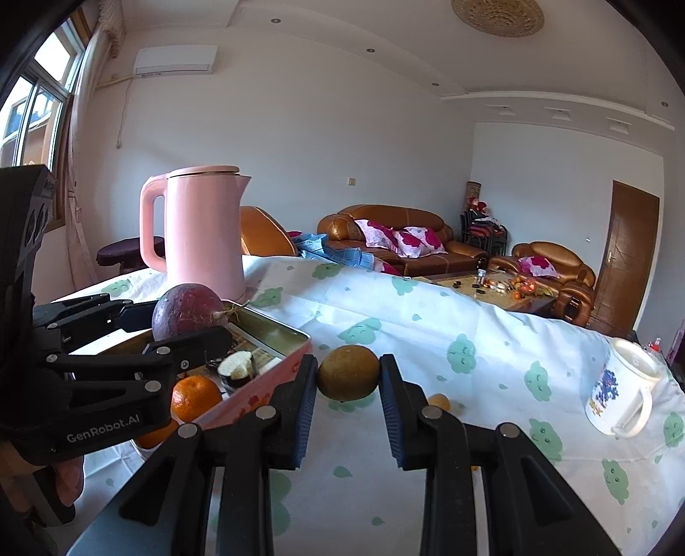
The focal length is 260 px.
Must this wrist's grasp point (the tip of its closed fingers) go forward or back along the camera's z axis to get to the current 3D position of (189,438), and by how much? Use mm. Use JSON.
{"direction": "back", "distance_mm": 69}

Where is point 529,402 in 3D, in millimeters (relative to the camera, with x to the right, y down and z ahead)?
(221, 130, 238)

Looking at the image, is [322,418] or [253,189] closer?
[322,418]

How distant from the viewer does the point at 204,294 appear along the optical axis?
0.141 m

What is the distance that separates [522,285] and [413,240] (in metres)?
1.306

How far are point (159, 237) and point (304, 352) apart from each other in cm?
214.5

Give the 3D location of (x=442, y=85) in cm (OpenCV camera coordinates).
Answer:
(139.8, -299.5, 268.3)

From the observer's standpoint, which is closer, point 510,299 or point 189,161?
point 510,299

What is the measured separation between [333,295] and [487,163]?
4648 millimetres

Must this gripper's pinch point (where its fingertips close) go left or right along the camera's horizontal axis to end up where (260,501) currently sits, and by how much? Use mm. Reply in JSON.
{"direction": "left", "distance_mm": 21}

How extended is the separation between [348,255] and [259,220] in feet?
1.912

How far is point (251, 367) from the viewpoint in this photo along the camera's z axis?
0.218m

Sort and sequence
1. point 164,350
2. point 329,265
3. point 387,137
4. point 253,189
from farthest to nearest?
point 387,137 > point 253,189 > point 329,265 > point 164,350

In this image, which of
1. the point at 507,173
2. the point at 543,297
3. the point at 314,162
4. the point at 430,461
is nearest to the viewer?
the point at 430,461

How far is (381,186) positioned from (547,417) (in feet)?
10.541

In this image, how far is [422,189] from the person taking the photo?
11.271ft

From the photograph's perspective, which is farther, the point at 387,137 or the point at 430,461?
the point at 387,137

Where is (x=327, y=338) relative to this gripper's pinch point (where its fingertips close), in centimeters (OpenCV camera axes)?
(-2.5, 2.2, 22.3)

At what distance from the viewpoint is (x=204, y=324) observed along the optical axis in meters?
0.132

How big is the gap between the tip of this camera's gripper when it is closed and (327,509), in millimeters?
111

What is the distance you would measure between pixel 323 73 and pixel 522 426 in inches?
127.47

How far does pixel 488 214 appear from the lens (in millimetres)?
3823

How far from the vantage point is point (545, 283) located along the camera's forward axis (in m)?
2.347

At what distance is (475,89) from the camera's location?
2.533 m

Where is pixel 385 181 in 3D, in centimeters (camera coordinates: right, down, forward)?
(51.1, -141.7, 307.0)

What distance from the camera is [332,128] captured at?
2.448 metres

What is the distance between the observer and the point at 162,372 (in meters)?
0.090
